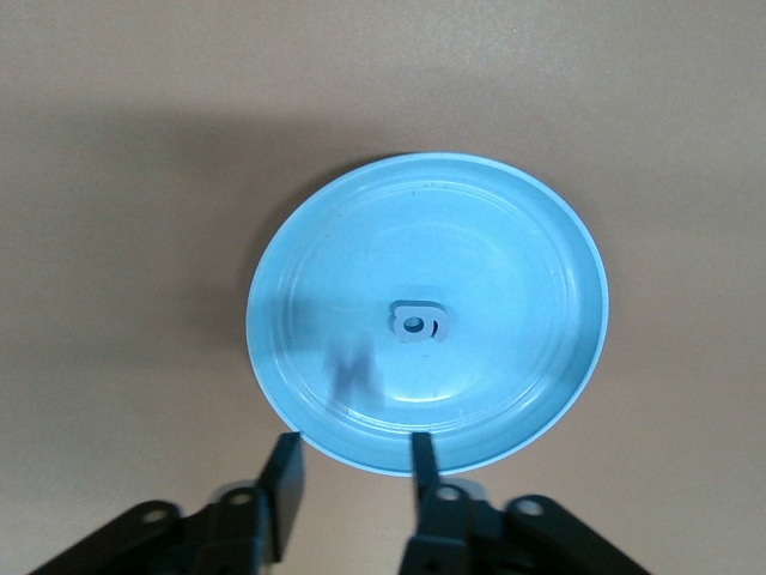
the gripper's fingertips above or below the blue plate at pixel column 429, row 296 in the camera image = below
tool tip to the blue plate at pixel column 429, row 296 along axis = 111 millimetres
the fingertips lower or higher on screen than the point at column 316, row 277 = lower
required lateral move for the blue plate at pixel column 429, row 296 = right
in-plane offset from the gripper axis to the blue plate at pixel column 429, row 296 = 37 millimetres to the right, 43 millimetres up
